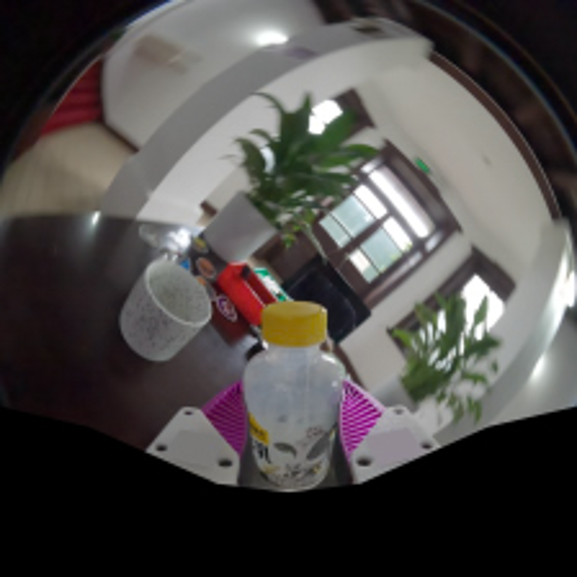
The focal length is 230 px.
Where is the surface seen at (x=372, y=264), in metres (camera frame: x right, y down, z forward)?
(1.333, -0.381, 3.450)

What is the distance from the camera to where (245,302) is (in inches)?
18.08

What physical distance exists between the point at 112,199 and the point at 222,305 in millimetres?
1319

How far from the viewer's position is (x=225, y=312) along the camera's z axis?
0.42 meters

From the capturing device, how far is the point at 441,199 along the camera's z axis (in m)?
2.72

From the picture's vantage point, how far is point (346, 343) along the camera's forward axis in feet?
11.21

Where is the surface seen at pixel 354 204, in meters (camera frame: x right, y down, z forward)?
(1.062, -1.356, 3.415)

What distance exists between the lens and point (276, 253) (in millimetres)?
3745

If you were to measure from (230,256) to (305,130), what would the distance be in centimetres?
36.4

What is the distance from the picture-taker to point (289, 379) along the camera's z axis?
0.337 ft

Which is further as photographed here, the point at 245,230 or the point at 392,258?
the point at 392,258

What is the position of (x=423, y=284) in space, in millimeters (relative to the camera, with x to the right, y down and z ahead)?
(2065, -47, 3027)

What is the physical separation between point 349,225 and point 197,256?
3361 mm

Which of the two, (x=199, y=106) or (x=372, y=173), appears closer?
(x=199, y=106)

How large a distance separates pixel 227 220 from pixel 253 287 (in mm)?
185

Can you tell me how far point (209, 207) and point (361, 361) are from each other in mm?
3395

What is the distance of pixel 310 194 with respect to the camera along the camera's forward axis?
49.3 cm

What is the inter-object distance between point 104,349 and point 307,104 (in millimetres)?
690

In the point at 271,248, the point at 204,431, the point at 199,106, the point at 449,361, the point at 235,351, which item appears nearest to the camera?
the point at 204,431

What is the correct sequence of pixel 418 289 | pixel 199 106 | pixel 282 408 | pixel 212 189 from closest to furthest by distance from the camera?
pixel 282 408
pixel 199 106
pixel 212 189
pixel 418 289

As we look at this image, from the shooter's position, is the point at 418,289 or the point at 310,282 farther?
the point at 418,289

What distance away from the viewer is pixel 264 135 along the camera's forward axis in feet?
1.90

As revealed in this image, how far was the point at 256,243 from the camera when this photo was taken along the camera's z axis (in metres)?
0.58
